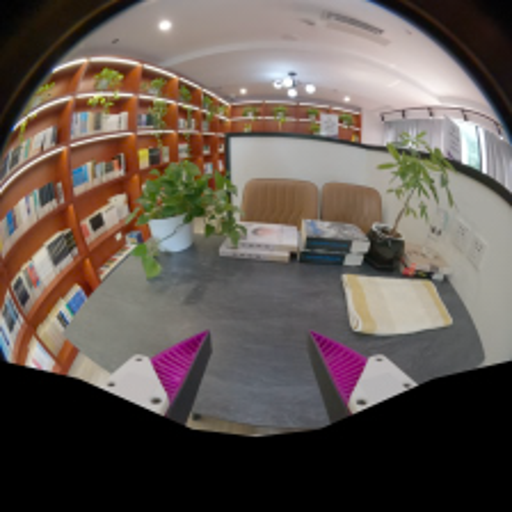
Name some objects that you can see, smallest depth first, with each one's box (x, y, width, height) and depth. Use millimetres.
1. folded striped cloth: [341, 274, 112, 62], 400 mm
2. potted plant in white pot: [126, 160, 119, 119], 504 mm
3. book: [302, 219, 68, 35], 546 mm
4. book: [297, 251, 66, 14], 571 mm
5. book: [219, 238, 71, 25], 603 mm
6. book: [238, 222, 59, 29], 621 mm
7. brown leather chair: [320, 183, 62, 50], 1036 mm
8. brown leather chair: [242, 178, 76, 51], 1046 mm
9. hanging green plant: [149, 98, 20, 48], 1585 mm
10. hanging green plant: [178, 85, 14, 18], 1971 mm
11. hanging green plant: [338, 112, 16, 16], 3469 mm
12. hanging green plant: [272, 105, 16, 25], 3697 mm

